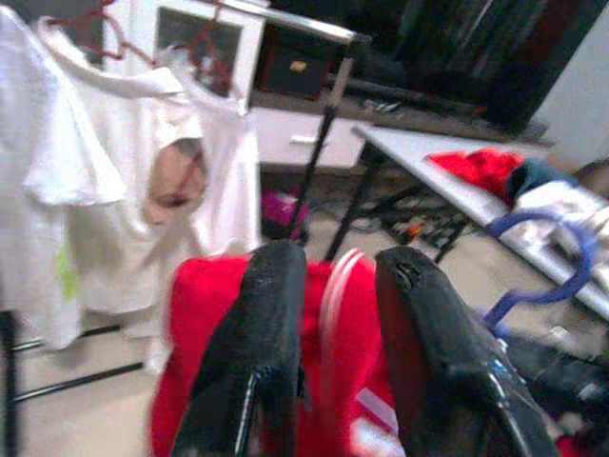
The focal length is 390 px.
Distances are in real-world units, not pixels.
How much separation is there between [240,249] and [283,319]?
721mm

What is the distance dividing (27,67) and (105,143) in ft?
0.48

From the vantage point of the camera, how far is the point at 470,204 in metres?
0.75

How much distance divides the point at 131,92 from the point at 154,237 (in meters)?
0.26

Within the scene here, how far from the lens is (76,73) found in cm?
57.9

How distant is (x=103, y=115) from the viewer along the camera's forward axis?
0.61 meters

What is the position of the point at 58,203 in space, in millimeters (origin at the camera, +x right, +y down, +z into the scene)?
(-366, -37, 567)

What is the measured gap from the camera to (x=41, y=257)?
65.4 centimetres

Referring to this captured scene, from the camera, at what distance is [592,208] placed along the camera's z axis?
74.2 cm

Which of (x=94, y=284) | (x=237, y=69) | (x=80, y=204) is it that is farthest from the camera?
(x=237, y=69)

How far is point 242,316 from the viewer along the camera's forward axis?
0.07 metres

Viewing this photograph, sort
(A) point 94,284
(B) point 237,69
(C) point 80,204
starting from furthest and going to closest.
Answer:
(B) point 237,69
(A) point 94,284
(C) point 80,204

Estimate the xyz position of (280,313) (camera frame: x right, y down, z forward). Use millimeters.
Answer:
(-5, 15, 68)

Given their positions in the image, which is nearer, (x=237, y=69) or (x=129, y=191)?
(x=129, y=191)

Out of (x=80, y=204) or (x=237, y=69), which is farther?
(x=237, y=69)

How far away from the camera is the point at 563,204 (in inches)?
29.30

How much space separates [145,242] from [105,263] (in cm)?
10.5

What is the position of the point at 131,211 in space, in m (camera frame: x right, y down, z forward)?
(-0.314, -0.029, 0.688)

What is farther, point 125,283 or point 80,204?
point 125,283

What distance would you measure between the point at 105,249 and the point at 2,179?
207 millimetres

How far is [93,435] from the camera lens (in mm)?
833

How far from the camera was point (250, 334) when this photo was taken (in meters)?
0.06

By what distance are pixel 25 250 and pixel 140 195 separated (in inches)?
8.25
